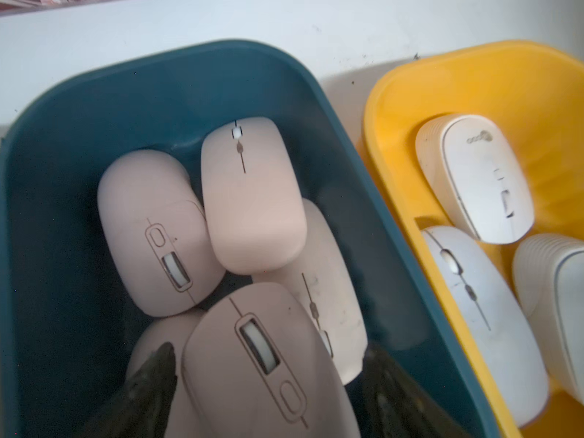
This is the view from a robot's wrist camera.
Using the gripper's own axes, the move from the fingertips to the yellow bin at <552, 105> is 19.7 cm to the right, 7.4 cm up and 12.0 cm forward.
My fingers reach the blue bin at <156, 101> once I move 6.6 cm to the left, 7.8 cm up and 9.7 cm forward.
